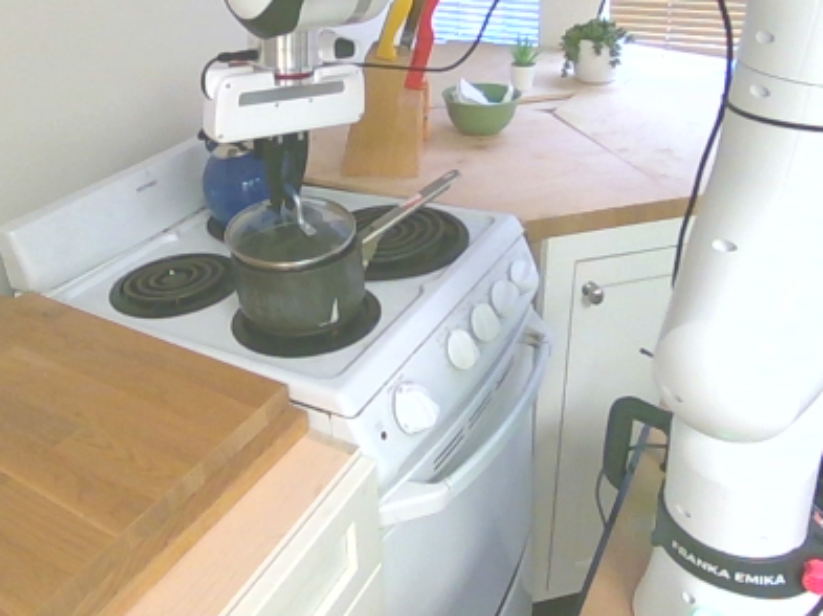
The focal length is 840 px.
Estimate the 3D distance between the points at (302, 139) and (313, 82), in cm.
6.7
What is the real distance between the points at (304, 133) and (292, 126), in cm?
2.5
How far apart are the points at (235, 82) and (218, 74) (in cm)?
2.1
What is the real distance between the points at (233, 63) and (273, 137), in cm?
9.7
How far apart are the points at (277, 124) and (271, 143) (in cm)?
2.5
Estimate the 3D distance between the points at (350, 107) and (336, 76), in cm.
4.7
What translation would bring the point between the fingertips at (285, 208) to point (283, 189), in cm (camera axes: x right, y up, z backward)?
-0.2, 2.2, 2.3
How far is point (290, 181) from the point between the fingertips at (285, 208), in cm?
3.6
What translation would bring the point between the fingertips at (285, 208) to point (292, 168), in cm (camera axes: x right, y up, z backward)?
0.8, 4.7, 2.5
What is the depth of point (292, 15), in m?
0.776
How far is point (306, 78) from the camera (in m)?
0.941
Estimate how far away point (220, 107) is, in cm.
90.9
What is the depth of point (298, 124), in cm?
96.6
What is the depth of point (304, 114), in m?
0.966
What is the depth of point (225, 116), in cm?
91.4
